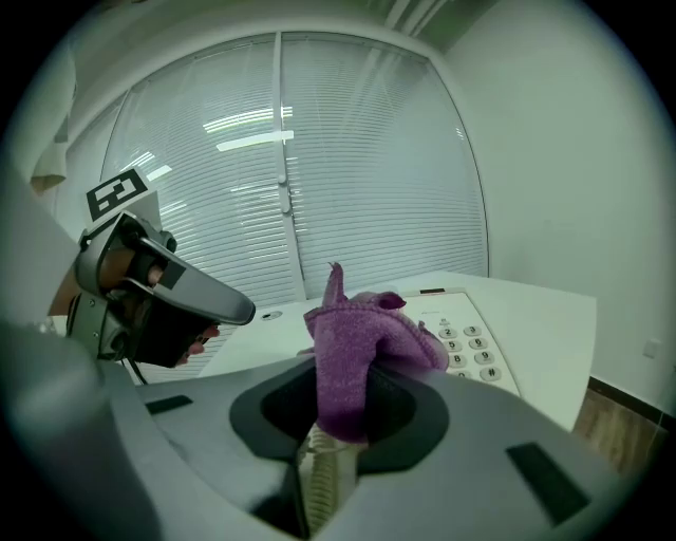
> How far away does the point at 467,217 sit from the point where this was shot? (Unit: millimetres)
743 mm
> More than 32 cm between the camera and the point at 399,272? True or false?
true
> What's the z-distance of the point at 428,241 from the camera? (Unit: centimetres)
69.0 cm
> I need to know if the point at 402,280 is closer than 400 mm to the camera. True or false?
false
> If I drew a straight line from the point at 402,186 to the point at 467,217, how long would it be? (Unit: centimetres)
46.5 cm
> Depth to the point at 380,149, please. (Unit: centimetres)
59.3 cm
